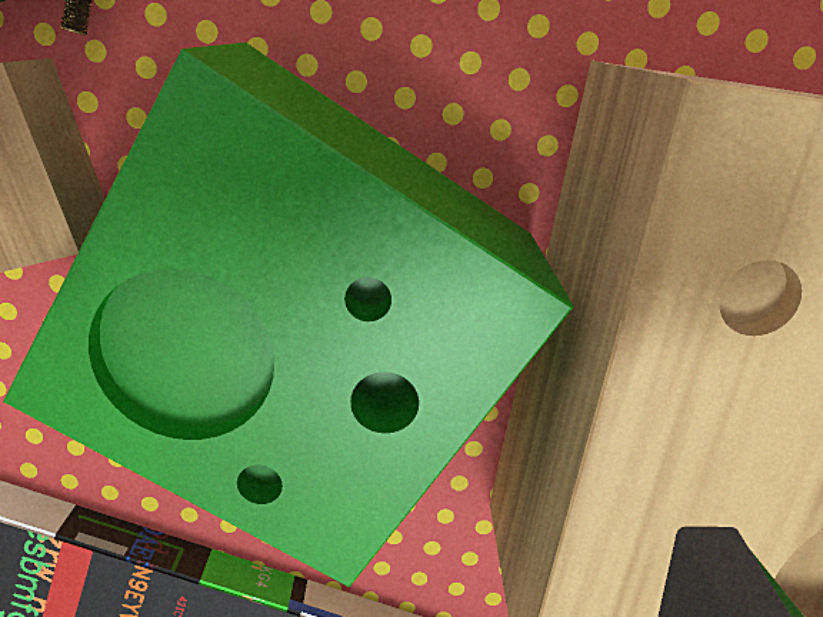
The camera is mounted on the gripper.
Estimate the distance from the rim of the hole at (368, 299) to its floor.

1.0 cm

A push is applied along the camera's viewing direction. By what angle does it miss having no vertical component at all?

70°

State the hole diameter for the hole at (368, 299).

0.9 cm

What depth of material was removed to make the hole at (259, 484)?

0.7 cm

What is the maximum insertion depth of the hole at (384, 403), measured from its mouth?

1.5 cm

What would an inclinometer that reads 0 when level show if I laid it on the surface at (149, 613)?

0°

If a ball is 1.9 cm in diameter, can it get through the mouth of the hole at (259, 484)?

nope

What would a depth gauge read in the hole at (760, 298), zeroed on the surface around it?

0.6 cm

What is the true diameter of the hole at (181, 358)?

3.6 cm

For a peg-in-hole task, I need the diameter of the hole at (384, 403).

1.4 cm

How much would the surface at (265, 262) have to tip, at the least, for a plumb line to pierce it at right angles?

0°

